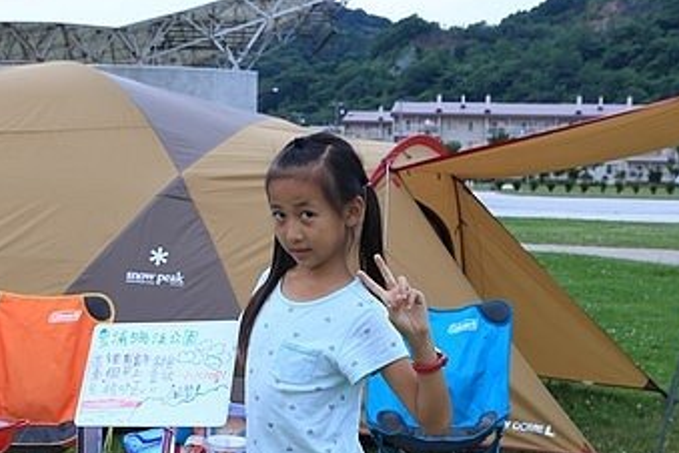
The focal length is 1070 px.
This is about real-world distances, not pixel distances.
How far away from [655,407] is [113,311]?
3.57 metres

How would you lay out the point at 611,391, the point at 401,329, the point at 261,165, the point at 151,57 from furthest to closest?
the point at 151,57 → the point at 611,391 → the point at 261,165 → the point at 401,329

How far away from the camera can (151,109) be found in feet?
19.8

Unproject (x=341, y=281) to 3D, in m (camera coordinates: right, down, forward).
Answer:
(0.00, 0.12, 2.34)

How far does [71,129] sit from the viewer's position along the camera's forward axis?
19.4 feet

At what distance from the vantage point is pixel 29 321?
498 cm

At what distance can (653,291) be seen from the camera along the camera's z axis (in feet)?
40.4

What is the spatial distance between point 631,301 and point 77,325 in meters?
7.83

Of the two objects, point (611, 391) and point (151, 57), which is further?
point (151, 57)

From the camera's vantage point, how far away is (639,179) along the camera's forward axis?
74.2 m

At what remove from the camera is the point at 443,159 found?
5.82 metres

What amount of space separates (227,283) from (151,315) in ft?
1.39

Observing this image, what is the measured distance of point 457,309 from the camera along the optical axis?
5.36 meters

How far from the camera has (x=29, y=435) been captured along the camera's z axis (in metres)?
4.44

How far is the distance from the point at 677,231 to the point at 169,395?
70.5 feet

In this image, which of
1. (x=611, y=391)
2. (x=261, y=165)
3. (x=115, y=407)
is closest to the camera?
(x=115, y=407)

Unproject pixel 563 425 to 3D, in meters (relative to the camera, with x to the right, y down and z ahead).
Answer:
(1.11, 0.99, 5.38)

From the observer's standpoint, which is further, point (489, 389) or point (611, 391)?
point (611, 391)

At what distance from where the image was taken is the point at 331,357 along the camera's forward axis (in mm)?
2266

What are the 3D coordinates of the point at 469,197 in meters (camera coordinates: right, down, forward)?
(0.80, -0.18, 6.72)

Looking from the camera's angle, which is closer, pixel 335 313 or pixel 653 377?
pixel 335 313

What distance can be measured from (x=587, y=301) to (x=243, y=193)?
257 inches

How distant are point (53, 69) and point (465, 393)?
10.1 ft
